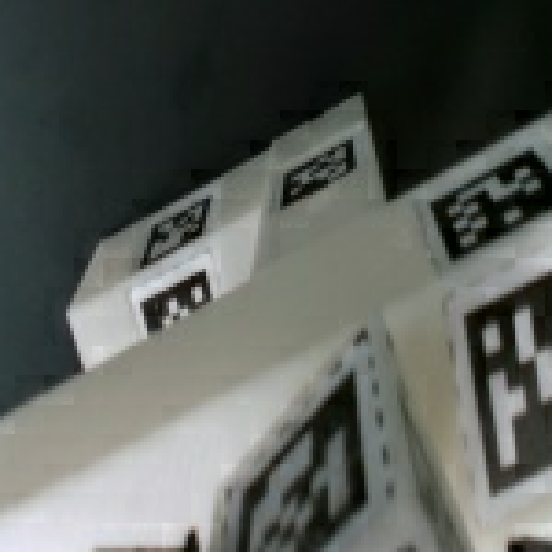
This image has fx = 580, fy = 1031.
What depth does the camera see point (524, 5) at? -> 17.6 centimetres.
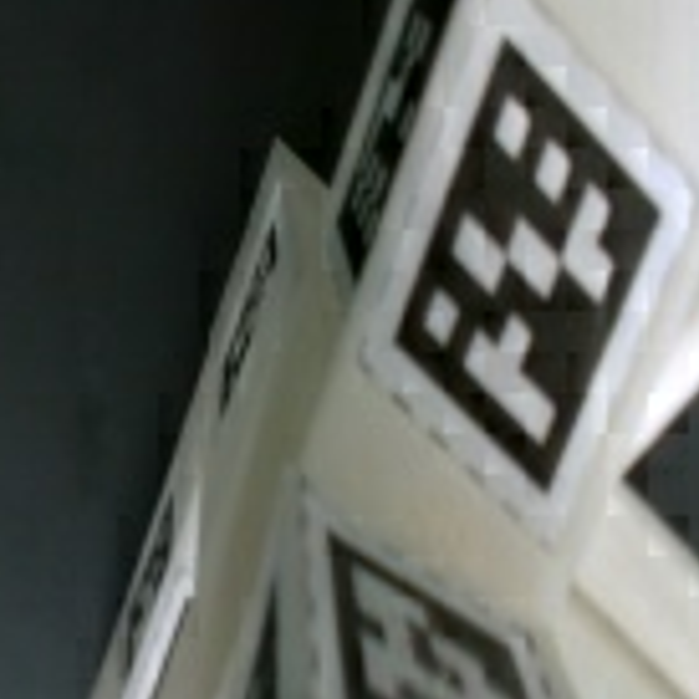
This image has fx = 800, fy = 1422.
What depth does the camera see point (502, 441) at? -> 8.5 centimetres.
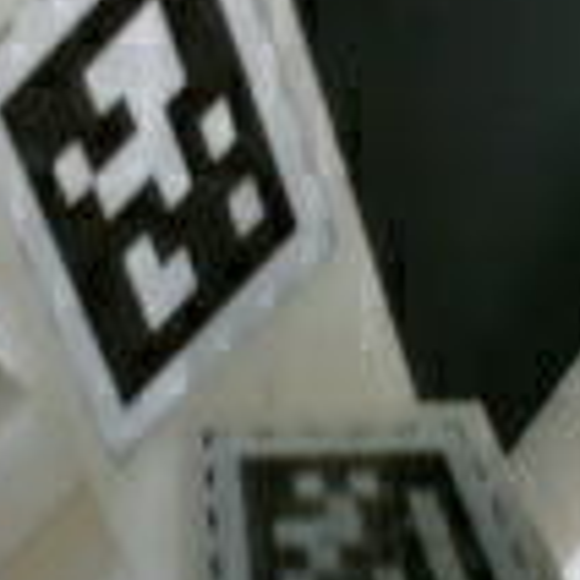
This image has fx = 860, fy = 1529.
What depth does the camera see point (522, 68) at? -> 18.9 centimetres.
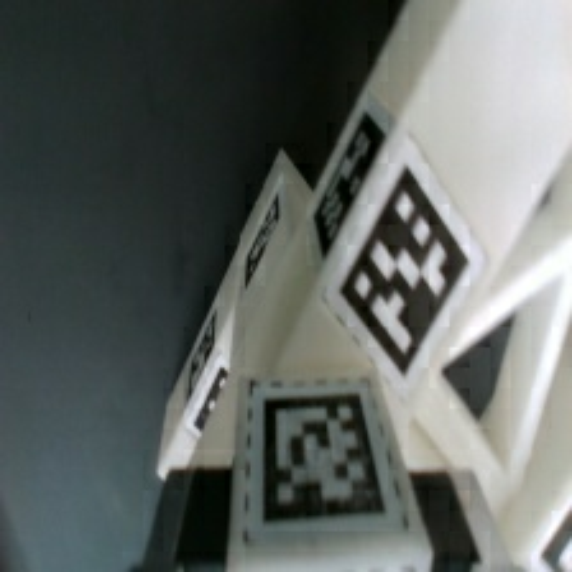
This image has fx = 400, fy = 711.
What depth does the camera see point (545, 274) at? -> 9.7 centimetres.
